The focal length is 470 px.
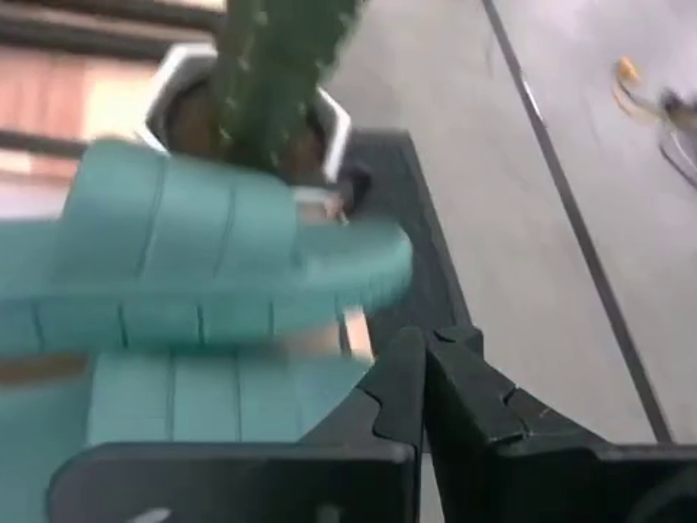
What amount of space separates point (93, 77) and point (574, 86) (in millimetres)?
2368

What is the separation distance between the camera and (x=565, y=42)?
2.43 m

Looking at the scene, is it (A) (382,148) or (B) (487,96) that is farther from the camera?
(B) (487,96)

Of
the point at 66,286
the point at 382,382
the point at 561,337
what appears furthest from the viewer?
the point at 561,337

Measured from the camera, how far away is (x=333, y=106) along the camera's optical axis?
1.137 feet

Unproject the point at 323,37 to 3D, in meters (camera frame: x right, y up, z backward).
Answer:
(-0.012, 0.106, -0.223)

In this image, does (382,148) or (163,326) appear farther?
(382,148)

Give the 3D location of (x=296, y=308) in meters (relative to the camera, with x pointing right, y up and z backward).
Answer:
(-0.019, -0.018, -0.183)

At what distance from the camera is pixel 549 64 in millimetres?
2286

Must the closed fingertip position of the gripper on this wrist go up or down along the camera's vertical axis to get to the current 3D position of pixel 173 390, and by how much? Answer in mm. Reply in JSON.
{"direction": "down", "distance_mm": 28}

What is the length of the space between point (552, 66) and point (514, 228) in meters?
1.10

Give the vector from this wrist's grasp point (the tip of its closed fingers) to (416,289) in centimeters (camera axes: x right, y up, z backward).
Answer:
(9.7, -2.9, -68.2)

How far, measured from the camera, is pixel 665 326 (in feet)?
5.77

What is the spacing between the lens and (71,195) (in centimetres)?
15.3

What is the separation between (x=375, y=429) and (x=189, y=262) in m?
0.12

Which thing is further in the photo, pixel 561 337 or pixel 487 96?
pixel 487 96

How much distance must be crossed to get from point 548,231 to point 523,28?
4.028ft

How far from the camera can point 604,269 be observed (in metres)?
1.79

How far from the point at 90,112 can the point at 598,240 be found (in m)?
1.87

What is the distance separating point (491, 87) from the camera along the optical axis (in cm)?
205.2

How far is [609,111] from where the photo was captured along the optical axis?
7.494 feet

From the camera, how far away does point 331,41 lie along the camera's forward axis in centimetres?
22.6

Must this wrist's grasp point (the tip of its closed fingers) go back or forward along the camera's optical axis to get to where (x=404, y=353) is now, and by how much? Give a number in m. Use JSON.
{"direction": "back", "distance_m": 0.019}

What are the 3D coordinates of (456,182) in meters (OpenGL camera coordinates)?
(0.403, 0.293, -1.734)

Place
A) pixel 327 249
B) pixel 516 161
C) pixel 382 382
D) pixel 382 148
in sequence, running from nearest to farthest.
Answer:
1. pixel 382 382
2. pixel 327 249
3. pixel 382 148
4. pixel 516 161

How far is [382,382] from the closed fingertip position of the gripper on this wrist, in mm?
34

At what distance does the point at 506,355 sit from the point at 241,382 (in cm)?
142.2
